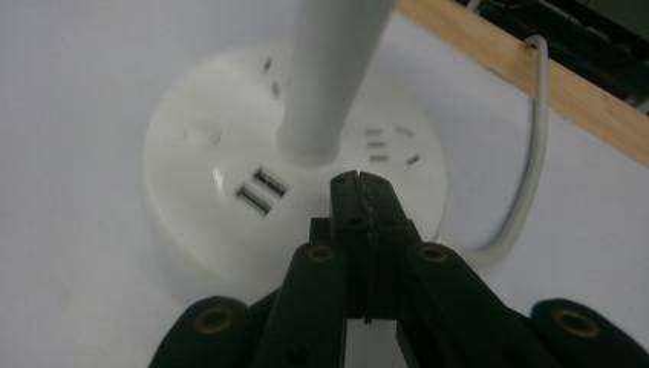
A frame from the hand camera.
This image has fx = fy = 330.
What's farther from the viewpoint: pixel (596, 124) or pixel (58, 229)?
Pixel (596, 124), it's more distant.
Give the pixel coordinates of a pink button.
I can't spot any pink button.
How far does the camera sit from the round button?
Close to 118 millimeters.
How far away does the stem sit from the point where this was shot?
I'd say 90 millimeters.
